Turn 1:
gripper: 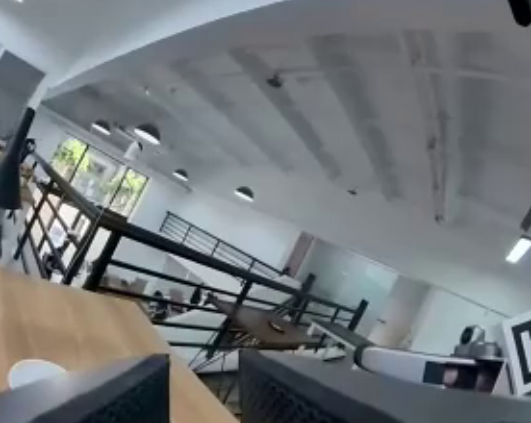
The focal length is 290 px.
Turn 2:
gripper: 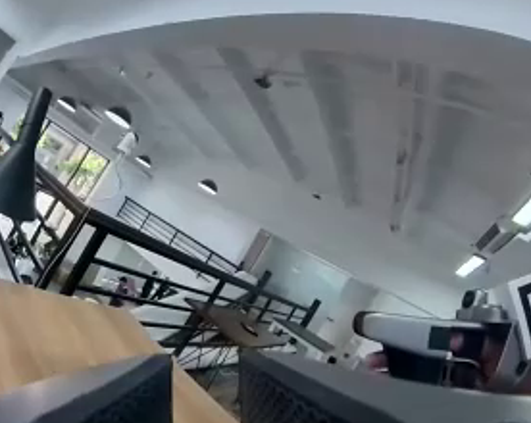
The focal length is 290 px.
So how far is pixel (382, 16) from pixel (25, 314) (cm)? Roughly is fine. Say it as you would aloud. One hundred forty-seven centimetres.
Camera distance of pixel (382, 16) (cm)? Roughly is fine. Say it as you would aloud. Ninety-three centimetres.
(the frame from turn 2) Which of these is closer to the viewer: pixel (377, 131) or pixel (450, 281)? Pixel (377, 131).
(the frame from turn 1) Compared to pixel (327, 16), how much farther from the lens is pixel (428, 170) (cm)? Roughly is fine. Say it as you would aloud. Three hundred twenty-six centimetres.
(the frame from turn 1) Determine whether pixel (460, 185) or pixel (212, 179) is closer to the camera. Pixel (460, 185).
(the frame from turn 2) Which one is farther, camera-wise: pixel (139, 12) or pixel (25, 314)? Pixel (139, 12).
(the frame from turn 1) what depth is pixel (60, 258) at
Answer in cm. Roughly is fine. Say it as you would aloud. One hundred forty-five centimetres.
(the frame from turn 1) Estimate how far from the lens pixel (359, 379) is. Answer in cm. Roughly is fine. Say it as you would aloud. Nine centimetres.
